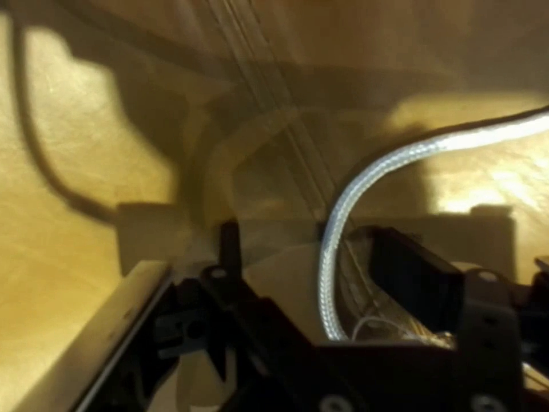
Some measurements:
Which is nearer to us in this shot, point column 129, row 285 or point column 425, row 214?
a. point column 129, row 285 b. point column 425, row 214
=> a. point column 129, row 285
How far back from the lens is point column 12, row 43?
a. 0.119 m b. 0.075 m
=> a. 0.119 m
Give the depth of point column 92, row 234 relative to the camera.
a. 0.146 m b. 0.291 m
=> a. 0.146 m
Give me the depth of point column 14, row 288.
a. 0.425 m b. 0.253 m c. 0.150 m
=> c. 0.150 m
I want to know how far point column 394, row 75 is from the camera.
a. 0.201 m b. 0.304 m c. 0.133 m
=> c. 0.133 m
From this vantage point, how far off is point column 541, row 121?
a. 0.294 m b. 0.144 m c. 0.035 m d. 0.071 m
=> b. 0.144 m
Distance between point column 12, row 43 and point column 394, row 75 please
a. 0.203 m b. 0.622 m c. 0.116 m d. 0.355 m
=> c. 0.116 m
